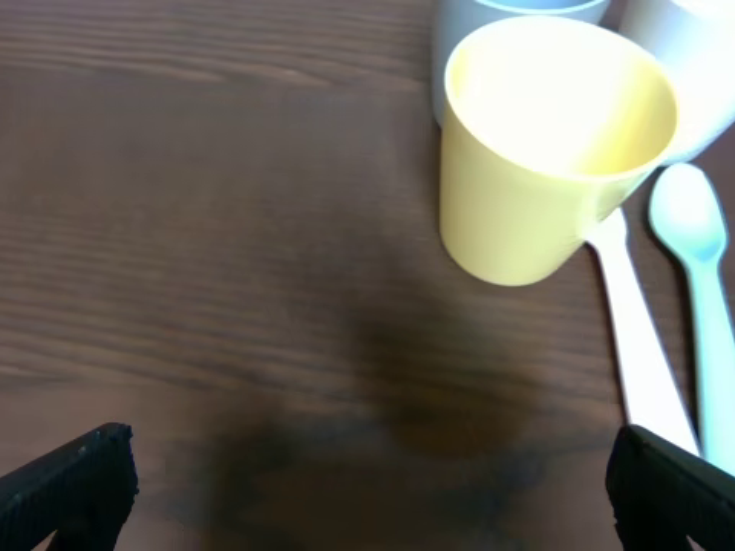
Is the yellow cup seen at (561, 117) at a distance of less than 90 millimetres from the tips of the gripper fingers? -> nope
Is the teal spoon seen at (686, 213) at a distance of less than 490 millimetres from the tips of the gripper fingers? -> yep
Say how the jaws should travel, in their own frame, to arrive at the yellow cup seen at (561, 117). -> 81 millimetres to the right, then 42 millimetres up, then 139 millimetres forward
